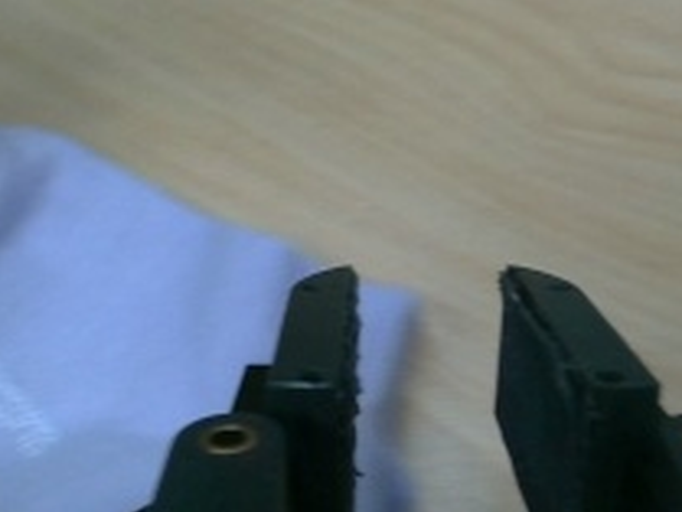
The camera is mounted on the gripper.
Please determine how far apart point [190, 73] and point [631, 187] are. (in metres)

about 0.134 m

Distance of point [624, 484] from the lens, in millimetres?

about 72 mm

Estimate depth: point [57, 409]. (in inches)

about 6.4 in

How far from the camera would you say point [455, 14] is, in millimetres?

about 217 mm

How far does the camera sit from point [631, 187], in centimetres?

about 16.9 cm

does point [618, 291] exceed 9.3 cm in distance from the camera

yes

